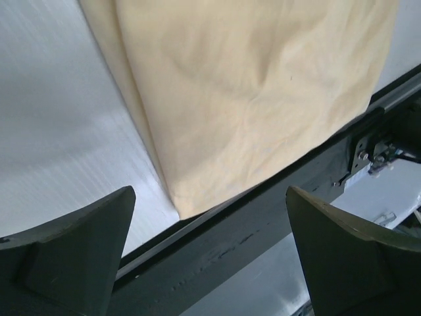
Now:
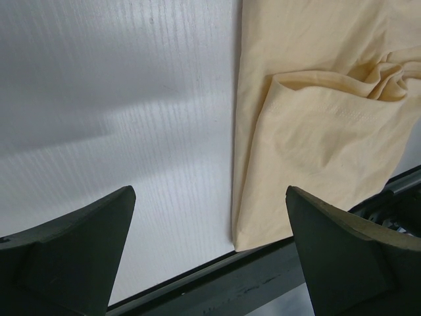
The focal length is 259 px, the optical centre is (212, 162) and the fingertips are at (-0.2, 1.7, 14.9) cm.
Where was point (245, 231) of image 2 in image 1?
[182, 194]
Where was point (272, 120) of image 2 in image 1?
[143, 18]
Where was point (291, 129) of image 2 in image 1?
[192, 33]
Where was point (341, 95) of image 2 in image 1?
out of view
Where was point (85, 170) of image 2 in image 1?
out of view
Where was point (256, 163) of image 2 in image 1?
[151, 98]
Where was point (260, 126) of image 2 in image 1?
[125, 33]
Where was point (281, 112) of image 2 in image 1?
[156, 3]
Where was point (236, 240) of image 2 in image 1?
[176, 207]
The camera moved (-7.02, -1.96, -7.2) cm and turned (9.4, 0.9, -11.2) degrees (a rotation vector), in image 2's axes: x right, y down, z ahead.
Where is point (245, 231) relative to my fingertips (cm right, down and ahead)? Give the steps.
Match in image 1: (182, 194)
Lens distortion: small
Corrected for the turn = (182, 194) rotated by (-9.4, -0.9, 11.2) degrees = (167, 231)
Disparity in x = 167 - 245 = -78 px
Pixels from centre = 167 - 212 = -45 px
Depth = (focal length × move right - pixels from centre × move ahead) / disparity = (259 × (-7.02) - (-45) × (-7.2)) / (-78) = (-1818.18 - 324) / (-78) = -2142.18 / (-78) = 27.5 cm
Right of the camera = (x - centre x) × depth / focal length = (245 - 212) × 27.5 / 259 = 3.5 cm
Down from the camera = (y - centre y) × depth / focal length = (231 - 162) × 27.5 / 259 = 7.3 cm
Offset = (right, down, depth) - fingertips = (3.5, 7.3, 27.5) - (-0.2, 1.7, 14.9) = (3.7, 5.6, 12.6) cm
Between the fingers? no
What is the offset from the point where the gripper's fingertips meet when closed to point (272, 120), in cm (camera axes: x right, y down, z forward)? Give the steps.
Match in image 1: (143, 18)
Lens distortion: small
Corrected for the turn = (143, 18) rotated by (-9.4, -0.9, 11.2) degrees = (167, 59)
Disparity in x = 167 - 272 = -105 px
Pixels from centre = 167 - 212 = -45 px
Depth = (focal length × move right - pixels from centre × move ahead) / disparity = (259 × (-7.02) - (-45) × (-7.2)) / (-105) = (-1818.18 - 324) / (-105) = -2142.18 / (-105) = 20.4 cm
Right of the camera = (x - centre x) × depth / focal length = (272 - 212) × 20.4 / 259 = 4.7 cm
Down from the camera = (y - centre y) × depth / focal length = (120 - 162) × 20.4 / 259 = -3.3 cm
Offset = (right, down, depth) - fingertips = (4.7, -3.3, 20.4) - (-0.2, 1.7, 14.9) = (4.9, -5.0, 5.5) cm
Between the fingers? no
